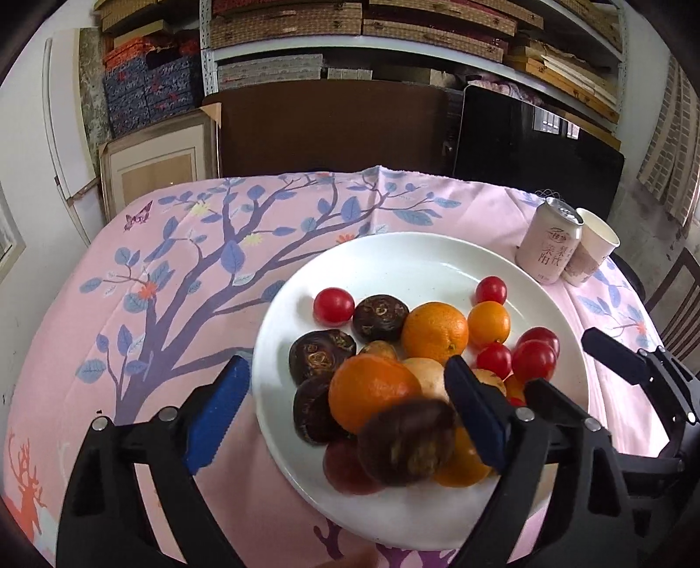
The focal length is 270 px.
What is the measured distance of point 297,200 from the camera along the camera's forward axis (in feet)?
1.105

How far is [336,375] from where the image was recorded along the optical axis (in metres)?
0.116

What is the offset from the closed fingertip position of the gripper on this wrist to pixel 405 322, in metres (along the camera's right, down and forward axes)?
(0.039, -0.012, 0.043)

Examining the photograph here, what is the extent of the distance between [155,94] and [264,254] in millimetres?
1138

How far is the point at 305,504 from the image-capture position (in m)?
0.119

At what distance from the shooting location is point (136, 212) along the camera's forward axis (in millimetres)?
341

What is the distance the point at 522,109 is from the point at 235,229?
989 millimetres

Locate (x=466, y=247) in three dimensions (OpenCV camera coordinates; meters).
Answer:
(0.118, -0.040, 0.243)

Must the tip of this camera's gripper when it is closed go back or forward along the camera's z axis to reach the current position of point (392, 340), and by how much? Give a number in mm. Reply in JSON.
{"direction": "forward", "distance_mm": 56}

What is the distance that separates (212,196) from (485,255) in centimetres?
36.6

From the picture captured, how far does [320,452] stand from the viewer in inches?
5.27

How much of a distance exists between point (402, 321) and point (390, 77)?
1.034 m

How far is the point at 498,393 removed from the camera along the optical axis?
0.256ft

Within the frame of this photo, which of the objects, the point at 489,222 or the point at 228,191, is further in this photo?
the point at 228,191

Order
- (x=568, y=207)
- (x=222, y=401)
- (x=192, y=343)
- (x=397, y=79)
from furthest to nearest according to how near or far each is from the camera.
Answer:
(x=397, y=79) → (x=568, y=207) → (x=192, y=343) → (x=222, y=401)

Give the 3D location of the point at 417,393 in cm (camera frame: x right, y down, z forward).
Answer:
(3.1, 4.6, 10.9)

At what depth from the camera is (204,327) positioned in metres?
0.204

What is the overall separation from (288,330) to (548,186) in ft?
3.829

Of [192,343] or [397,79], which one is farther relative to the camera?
[397,79]

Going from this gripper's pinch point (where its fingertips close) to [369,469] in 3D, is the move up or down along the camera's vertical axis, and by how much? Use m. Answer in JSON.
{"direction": "down", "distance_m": 0.037}

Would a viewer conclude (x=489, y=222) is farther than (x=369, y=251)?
Yes

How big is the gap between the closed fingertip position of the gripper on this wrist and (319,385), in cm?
2.3

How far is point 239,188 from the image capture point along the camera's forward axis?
36.9cm

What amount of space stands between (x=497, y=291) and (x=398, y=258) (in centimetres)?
9.5

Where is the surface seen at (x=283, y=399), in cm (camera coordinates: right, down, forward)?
(-3.7, 6.6, 14.8)

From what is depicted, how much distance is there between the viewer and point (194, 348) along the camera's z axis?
190 millimetres

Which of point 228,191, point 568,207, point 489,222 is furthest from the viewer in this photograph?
point 228,191
